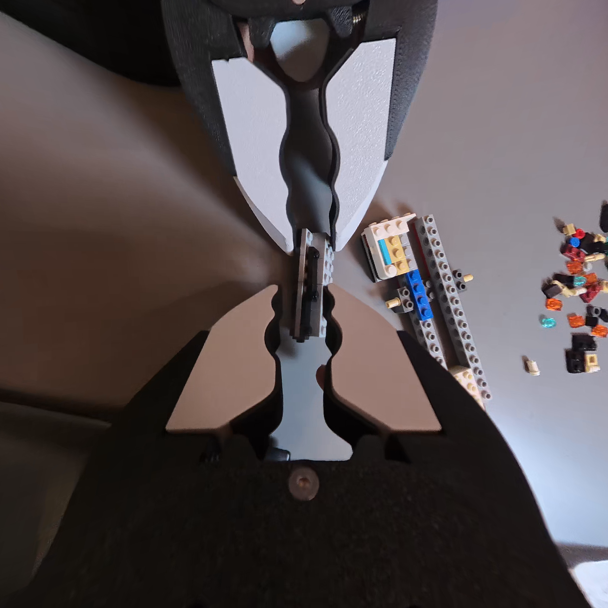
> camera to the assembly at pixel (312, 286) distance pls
About 15.0cm.
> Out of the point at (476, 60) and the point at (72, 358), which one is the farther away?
The point at (476, 60).
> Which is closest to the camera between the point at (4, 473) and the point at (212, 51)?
The point at (212, 51).
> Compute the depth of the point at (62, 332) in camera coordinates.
About 14.4cm.
